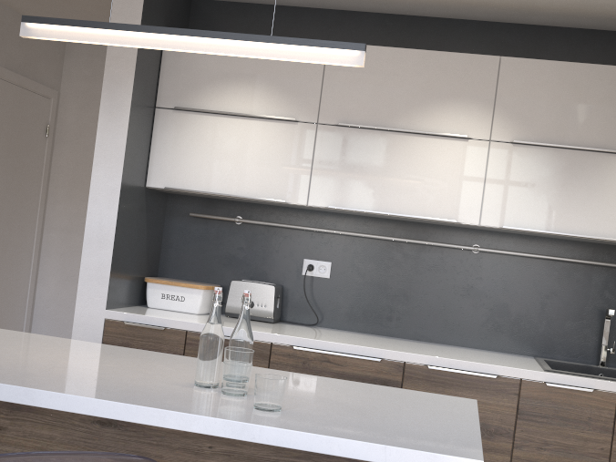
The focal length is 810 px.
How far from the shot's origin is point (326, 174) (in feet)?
12.7

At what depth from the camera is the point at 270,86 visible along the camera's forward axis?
13.0ft

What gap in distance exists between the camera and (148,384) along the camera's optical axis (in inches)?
82.4

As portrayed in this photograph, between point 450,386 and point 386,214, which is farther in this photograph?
point 386,214

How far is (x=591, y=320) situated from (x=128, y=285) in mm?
2285

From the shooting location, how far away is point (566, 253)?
3965 mm

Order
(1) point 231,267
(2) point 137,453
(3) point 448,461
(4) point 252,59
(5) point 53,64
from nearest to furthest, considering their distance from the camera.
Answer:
(3) point 448,461 → (2) point 137,453 → (4) point 252,59 → (1) point 231,267 → (5) point 53,64

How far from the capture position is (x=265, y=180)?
394cm

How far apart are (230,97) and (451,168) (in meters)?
1.13

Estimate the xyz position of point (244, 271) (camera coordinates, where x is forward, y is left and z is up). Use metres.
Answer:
(4.27, 0.33, -0.21)

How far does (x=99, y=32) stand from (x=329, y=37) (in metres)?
2.10

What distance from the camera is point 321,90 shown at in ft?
12.9

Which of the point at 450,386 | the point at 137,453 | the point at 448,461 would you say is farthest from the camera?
the point at 450,386

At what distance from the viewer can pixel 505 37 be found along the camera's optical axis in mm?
4070

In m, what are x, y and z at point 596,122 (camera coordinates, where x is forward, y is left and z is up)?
(3.66, -1.32, 0.49)

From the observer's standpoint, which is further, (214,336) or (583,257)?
(583,257)

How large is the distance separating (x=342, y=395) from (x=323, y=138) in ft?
6.12

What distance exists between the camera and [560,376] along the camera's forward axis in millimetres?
3371

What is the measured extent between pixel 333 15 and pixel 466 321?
172 centimetres

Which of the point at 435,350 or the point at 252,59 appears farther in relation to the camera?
the point at 252,59

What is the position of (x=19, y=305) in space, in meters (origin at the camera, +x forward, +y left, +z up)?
(5.60, 1.98, -0.51)

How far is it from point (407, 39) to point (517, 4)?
0.61 m

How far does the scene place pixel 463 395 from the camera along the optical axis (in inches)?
136
